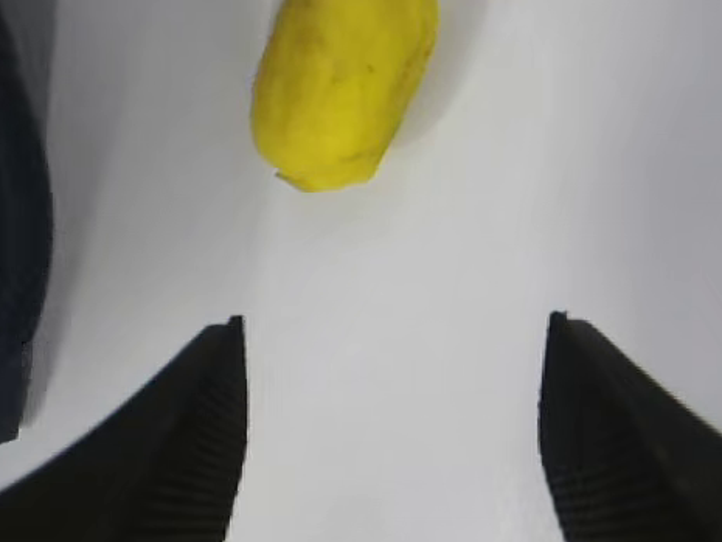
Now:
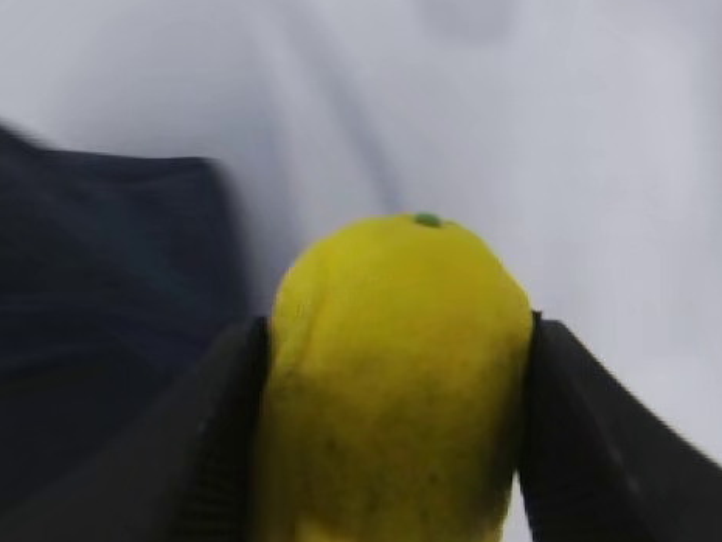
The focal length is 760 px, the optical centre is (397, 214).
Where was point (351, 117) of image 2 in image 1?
out of view
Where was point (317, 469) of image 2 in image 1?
moved
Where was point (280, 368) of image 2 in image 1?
moved
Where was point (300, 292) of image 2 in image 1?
moved
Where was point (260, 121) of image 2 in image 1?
out of view
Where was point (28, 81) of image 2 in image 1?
out of view
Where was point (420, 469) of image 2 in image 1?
moved
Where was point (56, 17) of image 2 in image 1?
out of view
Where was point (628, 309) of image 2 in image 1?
out of view
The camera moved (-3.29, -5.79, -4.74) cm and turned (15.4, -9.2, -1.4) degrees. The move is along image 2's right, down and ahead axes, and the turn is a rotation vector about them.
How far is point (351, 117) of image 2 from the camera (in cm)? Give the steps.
In image 1: out of view, so can't triangulate
Estimated depth ≈ 32.6 cm
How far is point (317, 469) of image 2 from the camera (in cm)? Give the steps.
In image 1: it moved, so can't triangulate
Estimated depth ≈ 10.0 cm
